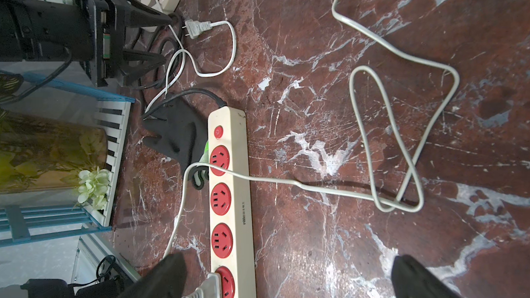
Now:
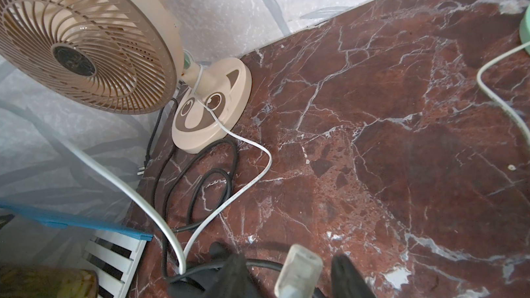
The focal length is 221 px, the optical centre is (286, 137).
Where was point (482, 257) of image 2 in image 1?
[305, 60]
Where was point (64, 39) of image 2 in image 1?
out of view
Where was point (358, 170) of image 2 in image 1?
[254, 18]
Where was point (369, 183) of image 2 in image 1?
[260, 26]
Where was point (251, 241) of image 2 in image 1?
[192, 85]
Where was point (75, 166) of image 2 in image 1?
hidden
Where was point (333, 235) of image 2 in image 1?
[236, 68]
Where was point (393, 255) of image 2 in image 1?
[264, 71]
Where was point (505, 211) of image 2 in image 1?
[324, 27]
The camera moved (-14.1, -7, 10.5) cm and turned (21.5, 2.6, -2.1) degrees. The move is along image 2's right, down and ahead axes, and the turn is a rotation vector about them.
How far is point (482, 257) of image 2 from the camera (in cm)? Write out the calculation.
In image 1: (305, 60)
Lens distortion: small, but non-square pixels can throw off triangulation
Depth by eye ≈ 17.2 cm
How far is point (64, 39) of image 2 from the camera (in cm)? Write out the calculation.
In image 1: out of view, so can't triangulate
Depth by eye ≈ 27.0 cm
